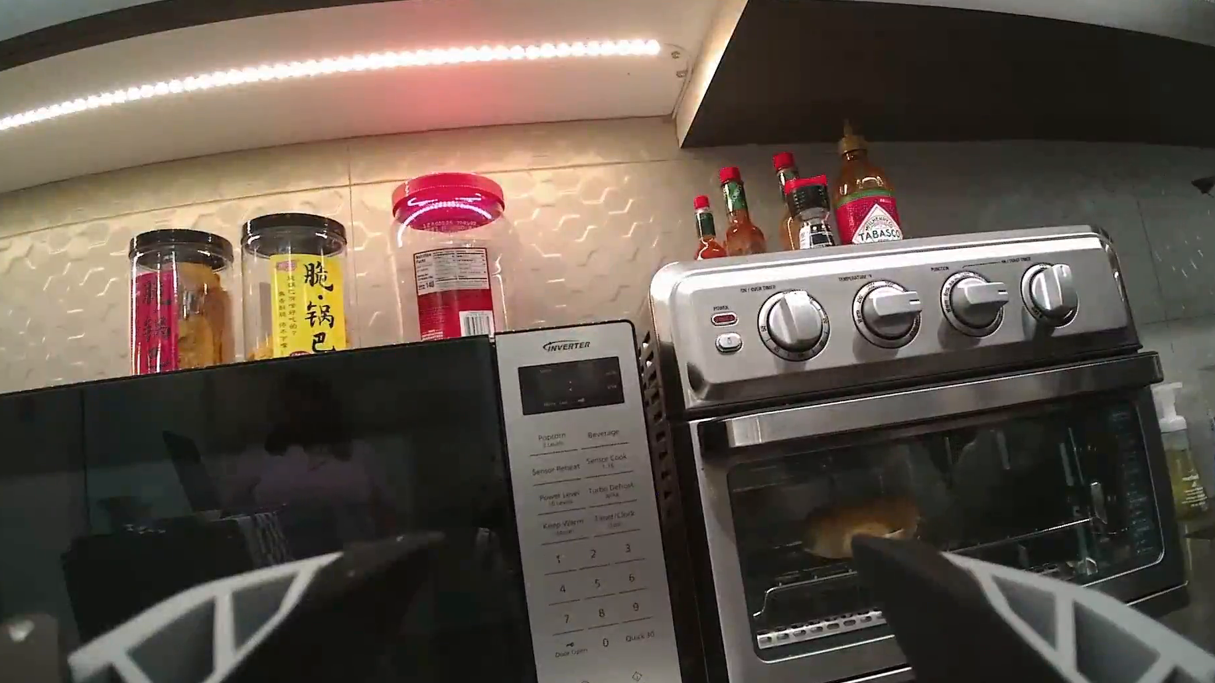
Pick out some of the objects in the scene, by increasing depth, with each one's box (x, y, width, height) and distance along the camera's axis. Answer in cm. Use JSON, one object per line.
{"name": "bread roll", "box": [804, 497, 115, 63], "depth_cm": 45.0}
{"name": "clear plastic jar", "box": [128, 229, 108, 146], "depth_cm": 54.2}
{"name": "clear plastic jar", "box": [241, 213, 109, 147], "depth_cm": 55.7}
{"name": "hot sauce bottle", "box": [834, 121, 70, 123], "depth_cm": 68.1}
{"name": "clear plastic jar", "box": [391, 172, 123, 169], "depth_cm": 68.3}
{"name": "hot sauce bottle", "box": [719, 166, 47, 90], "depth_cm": 70.5}
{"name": "soap dispenser bottle", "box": [1152, 382, 56, 137], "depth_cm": 83.3}

